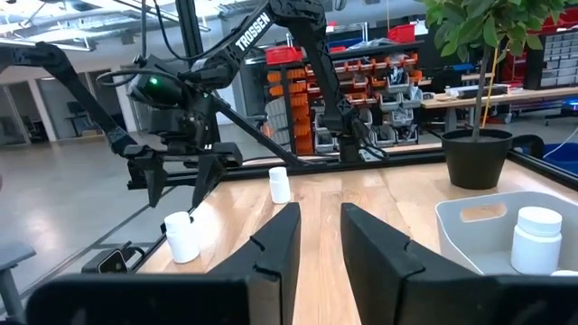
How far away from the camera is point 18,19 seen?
440.1cm

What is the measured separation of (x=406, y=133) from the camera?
89.88 inches

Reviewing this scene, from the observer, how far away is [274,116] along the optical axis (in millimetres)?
2926

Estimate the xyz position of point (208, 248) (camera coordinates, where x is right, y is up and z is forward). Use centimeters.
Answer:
(-13.3, -13.9, 47.9)

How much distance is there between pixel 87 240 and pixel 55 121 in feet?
11.777

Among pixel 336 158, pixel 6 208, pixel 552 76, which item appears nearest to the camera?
pixel 336 158

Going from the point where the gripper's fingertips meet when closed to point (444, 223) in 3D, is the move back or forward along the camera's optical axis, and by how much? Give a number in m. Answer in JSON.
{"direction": "forward", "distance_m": 0.251}

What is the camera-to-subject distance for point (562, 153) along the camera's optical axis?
230.0cm

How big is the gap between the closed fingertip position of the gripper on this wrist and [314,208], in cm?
46.5

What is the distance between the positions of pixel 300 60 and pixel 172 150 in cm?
236.4

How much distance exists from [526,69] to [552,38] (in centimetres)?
23.9

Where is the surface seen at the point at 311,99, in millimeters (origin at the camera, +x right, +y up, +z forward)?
(207, 608, 2785)

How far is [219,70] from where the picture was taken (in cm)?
50.5

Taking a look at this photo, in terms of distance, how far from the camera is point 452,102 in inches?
88.49

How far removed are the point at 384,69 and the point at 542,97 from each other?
3.706ft

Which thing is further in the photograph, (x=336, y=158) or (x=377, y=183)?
(x=336, y=158)

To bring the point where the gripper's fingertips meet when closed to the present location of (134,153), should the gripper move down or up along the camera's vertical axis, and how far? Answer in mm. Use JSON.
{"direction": "up", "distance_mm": 34}

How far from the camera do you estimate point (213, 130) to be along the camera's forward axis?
78.3 centimetres

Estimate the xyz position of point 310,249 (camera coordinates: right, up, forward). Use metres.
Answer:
(0.031, -0.129, 0.438)

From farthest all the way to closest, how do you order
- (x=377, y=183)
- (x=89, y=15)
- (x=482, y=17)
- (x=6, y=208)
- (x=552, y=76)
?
(x=89, y=15)
(x=6, y=208)
(x=552, y=76)
(x=377, y=183)
(x=482, y=17)

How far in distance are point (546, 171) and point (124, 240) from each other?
2.620 m

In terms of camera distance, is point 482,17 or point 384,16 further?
point 384,16

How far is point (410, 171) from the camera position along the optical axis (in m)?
0.689

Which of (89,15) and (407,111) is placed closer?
(407,111)

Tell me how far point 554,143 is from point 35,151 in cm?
714.2

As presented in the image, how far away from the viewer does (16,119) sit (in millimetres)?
4648

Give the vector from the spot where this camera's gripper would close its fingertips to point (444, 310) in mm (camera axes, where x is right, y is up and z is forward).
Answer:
(14, -5, -64)
